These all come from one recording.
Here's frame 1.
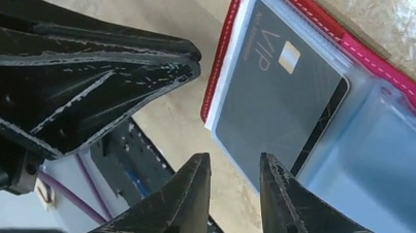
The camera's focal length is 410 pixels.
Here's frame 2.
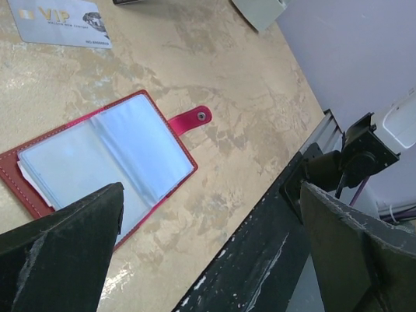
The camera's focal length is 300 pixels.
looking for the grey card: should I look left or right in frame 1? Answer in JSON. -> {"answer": "right"}
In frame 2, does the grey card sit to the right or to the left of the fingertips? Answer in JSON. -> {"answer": "left"}
